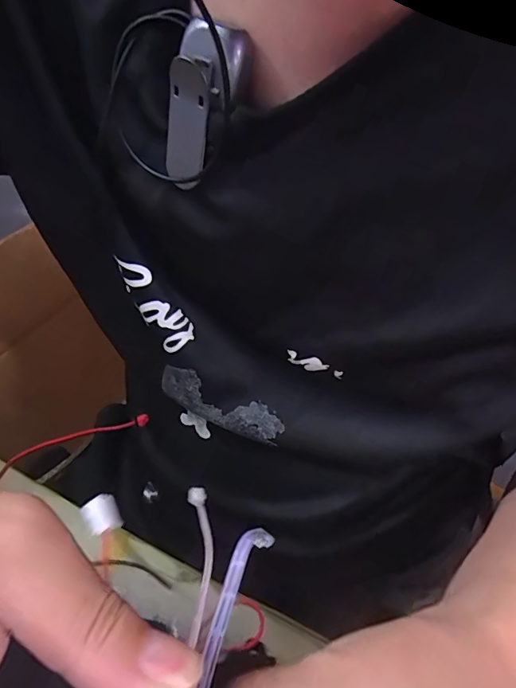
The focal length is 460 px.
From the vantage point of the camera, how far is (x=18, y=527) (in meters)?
0.113

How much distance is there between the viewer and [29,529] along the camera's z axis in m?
0.114

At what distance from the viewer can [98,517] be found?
184 mm

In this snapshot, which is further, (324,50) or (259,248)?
(259,248)

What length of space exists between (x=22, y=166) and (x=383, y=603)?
379 mm

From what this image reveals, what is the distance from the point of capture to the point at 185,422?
11.89 inches

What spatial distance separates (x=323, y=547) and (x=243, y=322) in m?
0.171

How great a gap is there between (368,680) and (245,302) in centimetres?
15.2

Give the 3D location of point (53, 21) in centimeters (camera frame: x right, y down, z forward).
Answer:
(-8.1, -12.7, 18.1)

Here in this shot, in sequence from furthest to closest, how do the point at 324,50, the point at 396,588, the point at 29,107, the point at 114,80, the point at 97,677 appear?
the point at 396,588
the point at 29,107
the point at 114,80
the point at 324,50
the point at 97,677

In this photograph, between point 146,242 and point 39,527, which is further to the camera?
point 146,242

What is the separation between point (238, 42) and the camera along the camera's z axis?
155mm

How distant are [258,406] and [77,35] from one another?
7.36 inches

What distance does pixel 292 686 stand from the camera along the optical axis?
0.137 m

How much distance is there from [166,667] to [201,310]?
154 mm

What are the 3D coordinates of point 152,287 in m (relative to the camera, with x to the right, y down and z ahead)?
(-0.052, -0.028, 0.228)

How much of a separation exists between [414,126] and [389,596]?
0.339m

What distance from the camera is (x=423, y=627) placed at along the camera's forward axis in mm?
162

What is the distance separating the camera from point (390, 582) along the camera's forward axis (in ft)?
1.183

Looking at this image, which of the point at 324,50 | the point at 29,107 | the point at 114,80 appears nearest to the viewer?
the point at 324,50

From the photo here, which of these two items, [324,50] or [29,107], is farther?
[29,107]

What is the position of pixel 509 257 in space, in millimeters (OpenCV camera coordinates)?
(98, -34, 179)

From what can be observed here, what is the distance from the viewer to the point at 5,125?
0.683 ft
